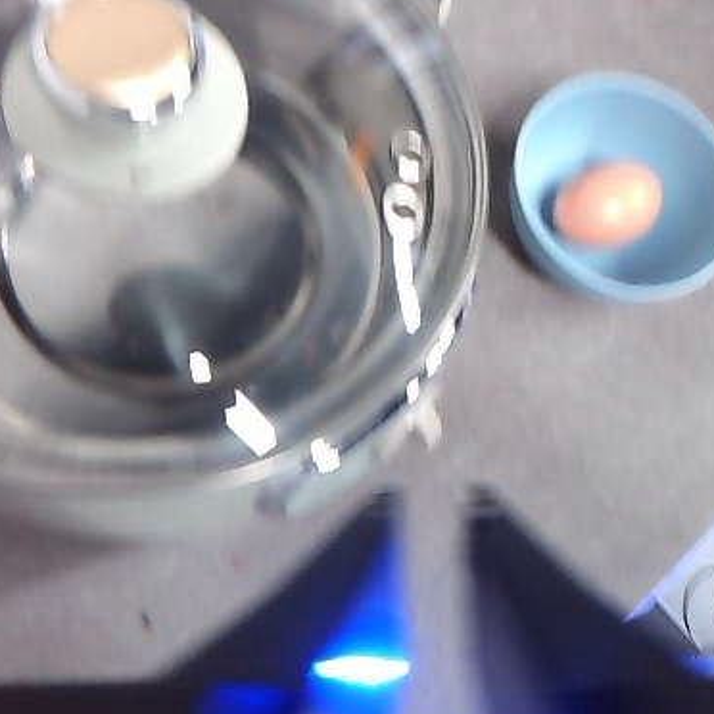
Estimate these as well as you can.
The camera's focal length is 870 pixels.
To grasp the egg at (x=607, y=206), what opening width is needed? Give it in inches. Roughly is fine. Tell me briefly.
The width of the egg at (x=607, y=206) is 2 inches.
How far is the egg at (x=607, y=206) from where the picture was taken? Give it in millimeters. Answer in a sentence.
In camera coordinates, the egg at (x=607, y=206) has a depth of 431 millimeters.
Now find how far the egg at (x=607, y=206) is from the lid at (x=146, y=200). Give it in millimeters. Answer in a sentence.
The segment joining the lid at (x=146, y=200) and the egg at (x=607, y=206) has a length of 242 millimeters.
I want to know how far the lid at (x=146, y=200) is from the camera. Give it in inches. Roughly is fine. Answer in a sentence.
The camera sees the lid at (x=146, y=200) at a depth of 10 inches.
